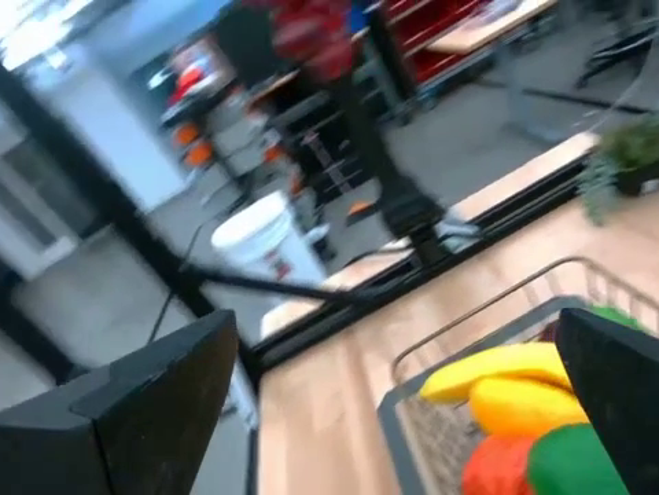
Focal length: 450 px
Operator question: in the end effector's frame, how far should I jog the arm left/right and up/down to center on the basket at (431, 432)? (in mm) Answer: 79 millimetres to the right; 318 millimetres down
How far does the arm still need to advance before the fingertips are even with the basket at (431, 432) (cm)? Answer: 30.6 centimetres
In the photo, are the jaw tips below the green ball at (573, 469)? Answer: no
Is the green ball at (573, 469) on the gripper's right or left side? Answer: right
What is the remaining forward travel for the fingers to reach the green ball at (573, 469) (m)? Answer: 0.094 metres
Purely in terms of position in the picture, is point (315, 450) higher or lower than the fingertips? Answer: lower
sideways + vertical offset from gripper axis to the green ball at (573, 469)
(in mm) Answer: 113 millimetres to the right; 147 millimetres down
